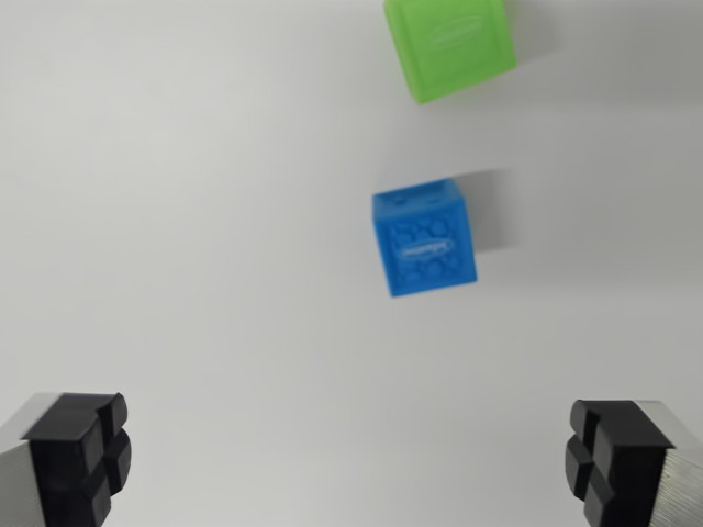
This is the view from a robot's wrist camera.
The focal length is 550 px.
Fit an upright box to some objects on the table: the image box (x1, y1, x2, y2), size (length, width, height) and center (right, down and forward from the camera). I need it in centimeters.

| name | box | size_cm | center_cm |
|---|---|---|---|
| blue cube | [373, 179, 477, 296] | [5.5, 5.2, 5.1] | [4.5, -1.9, 34.7] |

